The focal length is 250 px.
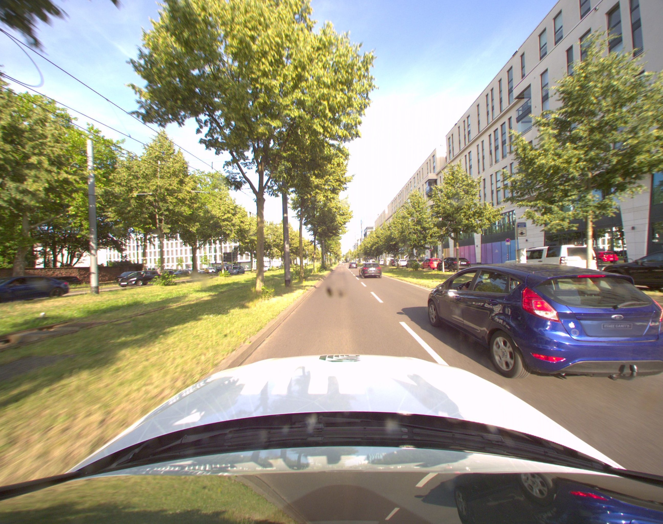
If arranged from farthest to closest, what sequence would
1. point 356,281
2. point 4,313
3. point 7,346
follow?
point 356,281 > point 4,313 > point 7,346

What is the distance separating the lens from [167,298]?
1112cm

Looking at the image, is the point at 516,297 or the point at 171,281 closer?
the point at 516,297

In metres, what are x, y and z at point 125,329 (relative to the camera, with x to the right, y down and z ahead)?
(-4.90, 1.59, 5.77)

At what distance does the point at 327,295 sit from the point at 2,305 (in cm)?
1398

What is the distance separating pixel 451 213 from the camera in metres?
18.4

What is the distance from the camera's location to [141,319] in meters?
6.62

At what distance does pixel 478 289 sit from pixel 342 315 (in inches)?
146

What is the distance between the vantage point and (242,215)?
2971cm

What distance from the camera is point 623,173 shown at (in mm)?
8648

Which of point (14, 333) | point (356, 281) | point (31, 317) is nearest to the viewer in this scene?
point (14, 333)

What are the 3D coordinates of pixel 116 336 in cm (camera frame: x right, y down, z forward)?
(-463, 159, 523)

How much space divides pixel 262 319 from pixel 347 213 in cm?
2345

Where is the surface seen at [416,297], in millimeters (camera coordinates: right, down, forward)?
(3240, 1470, 10034)

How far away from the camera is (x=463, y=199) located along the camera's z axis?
17084 mm

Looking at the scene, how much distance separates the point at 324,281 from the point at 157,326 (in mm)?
14061

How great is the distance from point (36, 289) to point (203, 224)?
647 inches

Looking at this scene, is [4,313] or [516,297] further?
[4,313]

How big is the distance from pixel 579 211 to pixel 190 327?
42.5 feet

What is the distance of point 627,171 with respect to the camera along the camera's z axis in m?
8.57

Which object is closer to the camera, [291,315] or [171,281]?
[291,315]

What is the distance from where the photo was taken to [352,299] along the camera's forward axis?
9735 mm

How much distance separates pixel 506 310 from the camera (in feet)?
10.5
